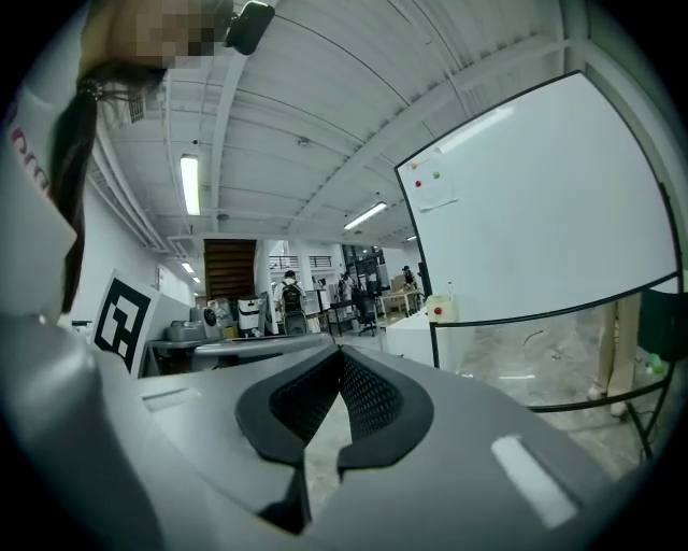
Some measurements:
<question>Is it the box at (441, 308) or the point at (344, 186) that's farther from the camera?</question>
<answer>The point at (344, 186).</answer>
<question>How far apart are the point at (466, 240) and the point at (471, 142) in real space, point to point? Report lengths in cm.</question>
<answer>43 cm.</answer>
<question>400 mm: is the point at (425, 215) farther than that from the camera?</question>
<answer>Yes.</answer>
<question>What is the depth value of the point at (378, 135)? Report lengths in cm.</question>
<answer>151 cm.</answer>
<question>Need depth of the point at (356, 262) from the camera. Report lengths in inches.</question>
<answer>163 in.</answer>
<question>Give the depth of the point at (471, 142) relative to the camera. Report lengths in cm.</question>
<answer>46 cm.</answer>
